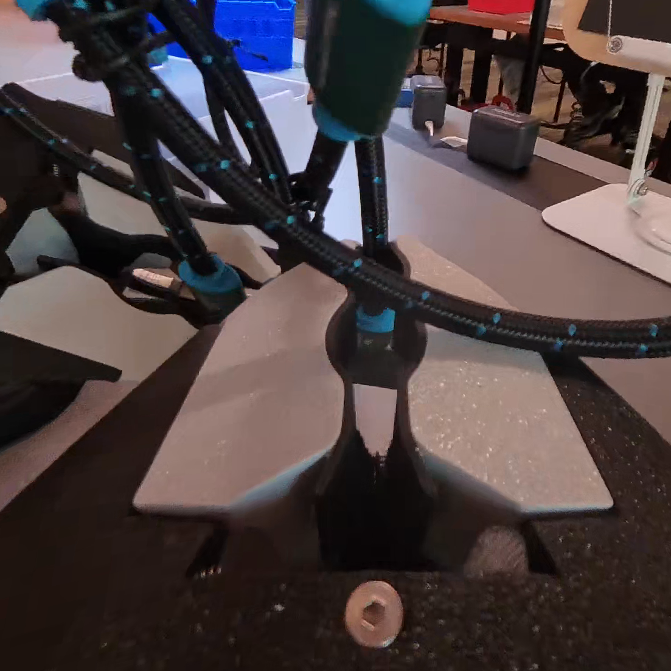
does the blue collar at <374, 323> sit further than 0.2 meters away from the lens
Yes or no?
No.

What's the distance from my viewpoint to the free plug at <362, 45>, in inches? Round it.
3 inches.

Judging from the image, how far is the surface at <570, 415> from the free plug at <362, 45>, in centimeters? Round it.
7 centimeters.

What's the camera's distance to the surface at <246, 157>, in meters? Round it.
0.35 meters.

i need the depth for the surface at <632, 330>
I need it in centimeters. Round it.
8 centimeters.

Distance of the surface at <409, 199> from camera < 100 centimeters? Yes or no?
Yes.

